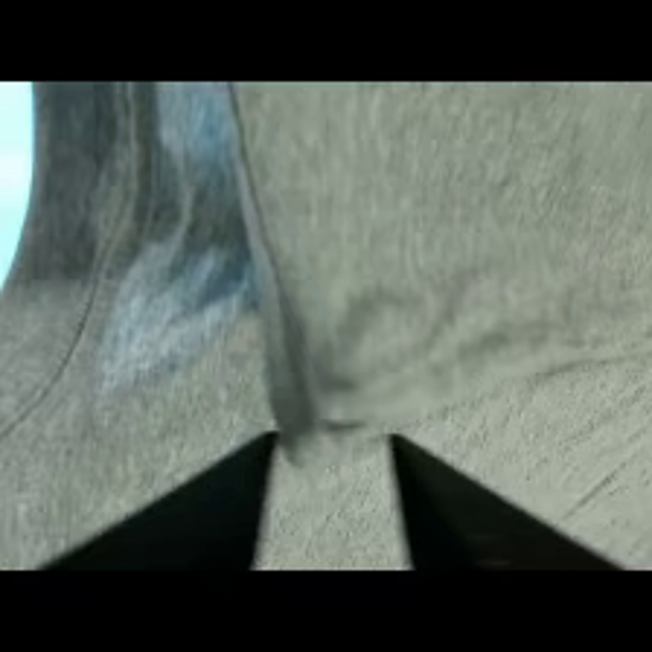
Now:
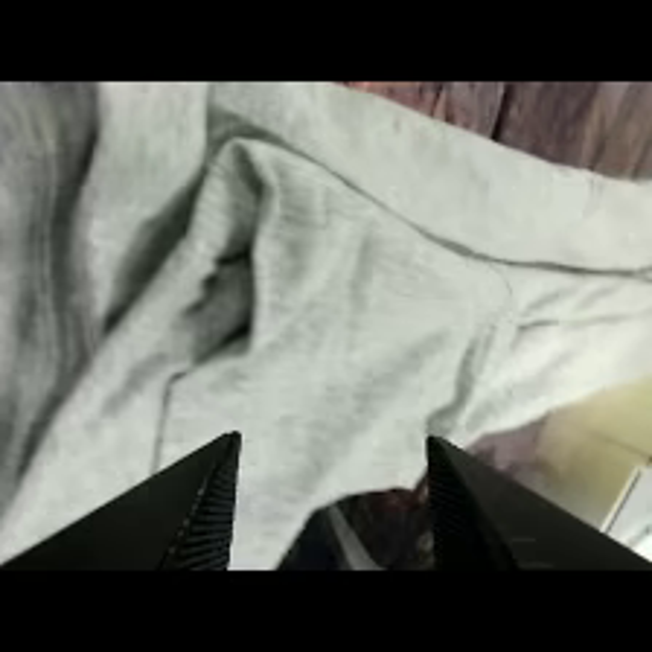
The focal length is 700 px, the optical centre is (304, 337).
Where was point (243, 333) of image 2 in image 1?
moved
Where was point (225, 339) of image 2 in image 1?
moved
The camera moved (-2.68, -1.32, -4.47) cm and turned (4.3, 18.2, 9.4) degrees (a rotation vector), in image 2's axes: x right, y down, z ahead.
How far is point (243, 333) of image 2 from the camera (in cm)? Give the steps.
Same point in image 1: it moved, so can't triangulate
Depth ≈ 24.1 cm
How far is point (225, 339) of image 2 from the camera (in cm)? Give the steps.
Same point in image 1: it moved, so can't triangulate
Depth ≈ 23.5 cm
